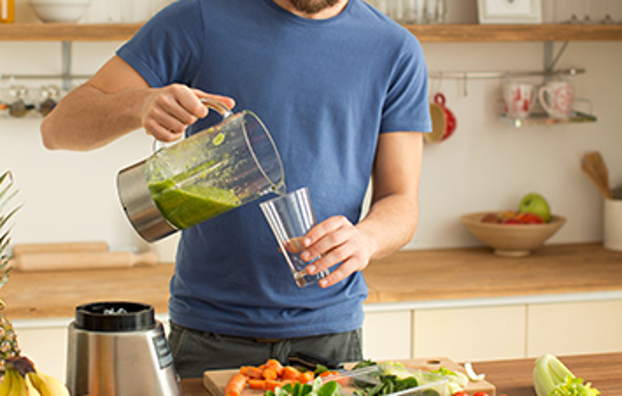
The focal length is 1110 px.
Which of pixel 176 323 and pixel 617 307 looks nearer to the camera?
pixel 176 323

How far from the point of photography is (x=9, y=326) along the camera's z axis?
1743mm

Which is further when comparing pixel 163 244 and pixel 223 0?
pixel 163 244

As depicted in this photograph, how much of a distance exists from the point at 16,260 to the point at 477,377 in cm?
207

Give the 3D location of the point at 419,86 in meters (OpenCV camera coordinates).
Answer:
(0.22, -0.23, 2.27)

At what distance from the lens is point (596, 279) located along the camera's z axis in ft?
11.7

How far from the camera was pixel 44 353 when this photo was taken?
3143mm

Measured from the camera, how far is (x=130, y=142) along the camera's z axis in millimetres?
3705

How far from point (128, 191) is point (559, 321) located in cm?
209

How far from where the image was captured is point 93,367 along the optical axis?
1.71 metres

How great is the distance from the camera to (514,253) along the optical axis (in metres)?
3.85

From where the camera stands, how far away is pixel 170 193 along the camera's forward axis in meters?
1.70

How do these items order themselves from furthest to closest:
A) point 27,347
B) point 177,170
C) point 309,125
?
1. point 27,347
2. point 309,125
3. point 177,170

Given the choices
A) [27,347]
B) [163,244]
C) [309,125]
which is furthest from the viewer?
[163,244]

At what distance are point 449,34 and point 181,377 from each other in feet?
6.00

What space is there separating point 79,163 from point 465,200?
1377 millimetres

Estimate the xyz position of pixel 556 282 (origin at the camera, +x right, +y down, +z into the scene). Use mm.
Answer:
(760, 263, 3491)

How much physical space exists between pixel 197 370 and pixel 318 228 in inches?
23.8

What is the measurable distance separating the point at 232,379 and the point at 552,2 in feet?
8.40

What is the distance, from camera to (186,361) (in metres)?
2.19

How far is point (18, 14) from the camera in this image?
3.54 meters

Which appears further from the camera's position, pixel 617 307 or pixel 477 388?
pixel 617 307

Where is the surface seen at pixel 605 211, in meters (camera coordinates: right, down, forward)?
(1.05, 0.05, 4.04)
